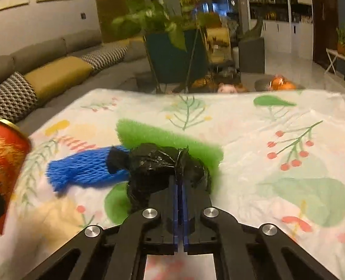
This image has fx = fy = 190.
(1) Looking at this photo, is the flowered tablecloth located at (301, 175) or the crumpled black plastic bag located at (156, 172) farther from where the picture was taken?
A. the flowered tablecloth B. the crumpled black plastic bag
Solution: A. the flowered tablecloth
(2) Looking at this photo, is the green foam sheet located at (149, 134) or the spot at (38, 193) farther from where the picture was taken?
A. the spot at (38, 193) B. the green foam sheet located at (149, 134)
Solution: A. the spot at (38, 193)
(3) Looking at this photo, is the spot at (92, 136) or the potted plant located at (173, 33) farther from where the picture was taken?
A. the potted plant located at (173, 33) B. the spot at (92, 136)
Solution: A. the potted plant located at (173, 33)
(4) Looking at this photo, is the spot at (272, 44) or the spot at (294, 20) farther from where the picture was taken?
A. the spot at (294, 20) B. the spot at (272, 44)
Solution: B. the spot at (272, 44)
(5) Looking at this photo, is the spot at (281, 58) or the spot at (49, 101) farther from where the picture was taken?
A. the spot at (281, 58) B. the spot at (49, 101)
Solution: A. the spot at (281, 58)
